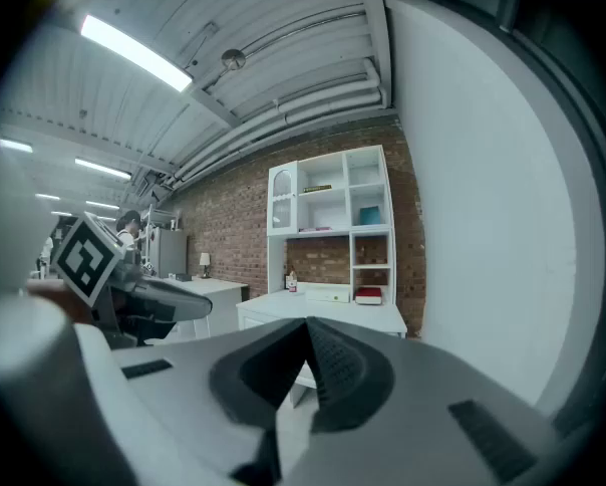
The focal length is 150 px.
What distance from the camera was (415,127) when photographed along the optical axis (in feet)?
2.791

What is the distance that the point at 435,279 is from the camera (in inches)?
33.97

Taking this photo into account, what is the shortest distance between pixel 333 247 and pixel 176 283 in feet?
6.368

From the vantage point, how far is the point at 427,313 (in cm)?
94.5

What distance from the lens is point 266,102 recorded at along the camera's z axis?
4.890ft

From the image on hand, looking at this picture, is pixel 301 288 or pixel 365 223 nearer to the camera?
pixel 365 223

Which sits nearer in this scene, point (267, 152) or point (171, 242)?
point (267, 152)

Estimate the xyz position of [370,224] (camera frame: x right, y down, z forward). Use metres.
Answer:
(0.543, -0.149, 1.148)

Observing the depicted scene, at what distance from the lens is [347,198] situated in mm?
1055

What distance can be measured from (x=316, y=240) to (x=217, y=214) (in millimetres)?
1670

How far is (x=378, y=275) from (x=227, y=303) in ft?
5.016

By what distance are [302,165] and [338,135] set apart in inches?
25.86

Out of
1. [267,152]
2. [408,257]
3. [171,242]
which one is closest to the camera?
[408,257]

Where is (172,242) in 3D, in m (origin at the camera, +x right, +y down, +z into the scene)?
(-2.301, -0.007, 2.178)

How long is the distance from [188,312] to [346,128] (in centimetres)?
196.7

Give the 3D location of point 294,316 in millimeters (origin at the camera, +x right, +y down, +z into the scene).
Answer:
(-47, 408, 787)

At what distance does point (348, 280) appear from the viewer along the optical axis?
130.6 cm

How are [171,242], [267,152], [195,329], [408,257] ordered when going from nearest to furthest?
1. [408,257]
2. [195,329]
3. [267,152]
4. [171,242]

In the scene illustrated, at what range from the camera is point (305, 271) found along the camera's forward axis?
1.485 m

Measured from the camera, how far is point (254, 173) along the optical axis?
1.888 meters

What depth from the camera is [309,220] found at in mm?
1425

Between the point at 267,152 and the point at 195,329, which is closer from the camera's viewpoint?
the point at 195,329

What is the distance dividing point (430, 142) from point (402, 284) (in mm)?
1101
